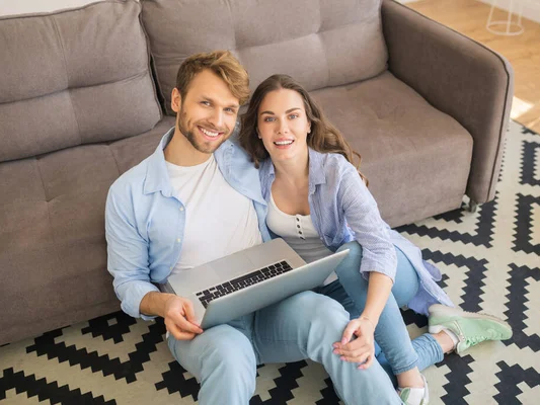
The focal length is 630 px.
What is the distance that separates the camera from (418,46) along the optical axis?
2.40 m

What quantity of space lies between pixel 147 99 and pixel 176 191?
724mm

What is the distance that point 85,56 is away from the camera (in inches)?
82.5

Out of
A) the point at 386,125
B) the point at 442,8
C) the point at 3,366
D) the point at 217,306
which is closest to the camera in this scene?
the point at 217,306

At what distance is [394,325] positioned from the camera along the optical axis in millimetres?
1578

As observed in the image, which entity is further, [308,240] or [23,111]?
[23,111]

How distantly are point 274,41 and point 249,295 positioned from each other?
1.28 metres

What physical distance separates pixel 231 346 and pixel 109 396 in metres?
0.56

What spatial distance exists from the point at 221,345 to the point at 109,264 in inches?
16.2

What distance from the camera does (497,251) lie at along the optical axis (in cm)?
220

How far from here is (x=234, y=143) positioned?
1.72 meters

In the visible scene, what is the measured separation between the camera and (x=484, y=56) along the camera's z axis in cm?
212

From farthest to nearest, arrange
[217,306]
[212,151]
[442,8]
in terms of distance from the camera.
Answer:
[442,8] → [212,151] → [217,306]

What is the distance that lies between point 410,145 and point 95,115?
3.56ft

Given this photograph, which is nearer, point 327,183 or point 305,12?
point 327,183

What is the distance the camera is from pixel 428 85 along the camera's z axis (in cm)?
240

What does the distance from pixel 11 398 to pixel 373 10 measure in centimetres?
190

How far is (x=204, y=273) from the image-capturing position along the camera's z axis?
5.27 ft

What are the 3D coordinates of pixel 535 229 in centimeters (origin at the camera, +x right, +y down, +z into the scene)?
(98, 10, 230)

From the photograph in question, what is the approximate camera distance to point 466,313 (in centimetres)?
185

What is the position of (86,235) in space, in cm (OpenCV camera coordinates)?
(-53, 9, 181)

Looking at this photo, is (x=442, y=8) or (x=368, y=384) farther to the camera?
(x=442, y=8)

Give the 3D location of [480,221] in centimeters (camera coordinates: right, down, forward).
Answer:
(80, 7, 236)
